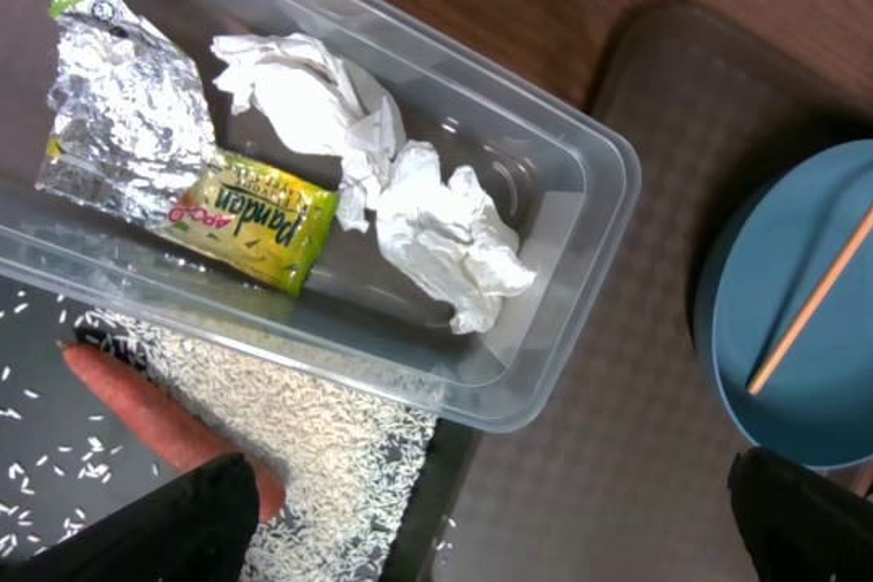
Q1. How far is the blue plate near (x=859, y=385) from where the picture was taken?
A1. Its depth is about 14.4 inches.

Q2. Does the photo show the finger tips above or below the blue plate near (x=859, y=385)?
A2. In the photo, the finger tips are below the blue plate near (x=859, y=385).

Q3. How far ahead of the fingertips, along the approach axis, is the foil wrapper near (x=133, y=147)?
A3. The foil wrapper near (x=133, y=147) is 6.8 inches ahead.

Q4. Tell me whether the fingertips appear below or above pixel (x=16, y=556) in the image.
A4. In the image, the fingertips are above pixel (x=16, y=556).

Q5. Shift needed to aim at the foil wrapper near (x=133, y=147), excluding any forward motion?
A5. 6.5 inches left and 1.0 inches up in the gripper's frame.

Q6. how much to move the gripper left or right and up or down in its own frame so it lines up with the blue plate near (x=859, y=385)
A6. In the tool frame, pointing the fingers straight at the blue plate near (x=859, y=385) calls for a shift of 10.2 inches right and 5.8 inches down.

